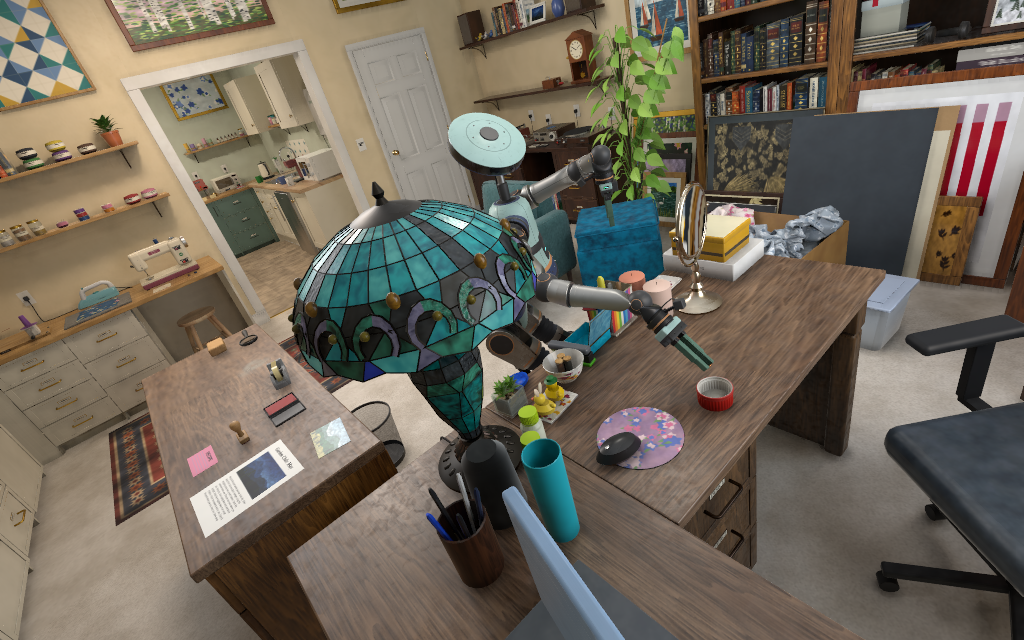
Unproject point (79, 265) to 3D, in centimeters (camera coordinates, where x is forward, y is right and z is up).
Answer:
(371.9, -330.8, 41.7)

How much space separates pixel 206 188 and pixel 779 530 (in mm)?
7874

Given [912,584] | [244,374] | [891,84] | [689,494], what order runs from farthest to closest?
[891,84], [244,374], [912,584], [689,494]

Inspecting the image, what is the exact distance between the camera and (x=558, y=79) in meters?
4.533

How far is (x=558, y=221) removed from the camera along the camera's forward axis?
3432 mm

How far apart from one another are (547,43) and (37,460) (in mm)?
5162

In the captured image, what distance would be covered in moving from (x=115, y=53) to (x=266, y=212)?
363.1cm

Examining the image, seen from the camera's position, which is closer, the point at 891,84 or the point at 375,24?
the point at 891,84

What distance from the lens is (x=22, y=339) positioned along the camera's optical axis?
10.914 ft

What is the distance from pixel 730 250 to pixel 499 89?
14.473 ft

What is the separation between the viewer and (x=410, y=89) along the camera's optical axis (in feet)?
16.570

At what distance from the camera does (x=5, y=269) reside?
3.469 meters

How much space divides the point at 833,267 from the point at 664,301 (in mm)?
616

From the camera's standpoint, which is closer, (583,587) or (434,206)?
(583,587)

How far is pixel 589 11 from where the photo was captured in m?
4.053

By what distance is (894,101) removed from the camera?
8.500ft

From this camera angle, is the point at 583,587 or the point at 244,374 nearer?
the point at 583,587

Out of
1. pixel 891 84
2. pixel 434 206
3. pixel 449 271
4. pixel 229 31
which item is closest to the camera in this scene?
pixel 449 271

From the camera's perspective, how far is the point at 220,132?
716.3 cm

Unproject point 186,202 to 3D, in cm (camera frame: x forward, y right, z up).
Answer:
(405.7, -271.6, 98.1)

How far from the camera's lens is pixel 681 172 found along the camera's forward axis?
3998 millimetres

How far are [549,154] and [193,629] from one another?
15.477 feet

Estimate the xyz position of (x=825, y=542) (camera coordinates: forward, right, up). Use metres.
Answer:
(1.652, 1.066, -0.756)
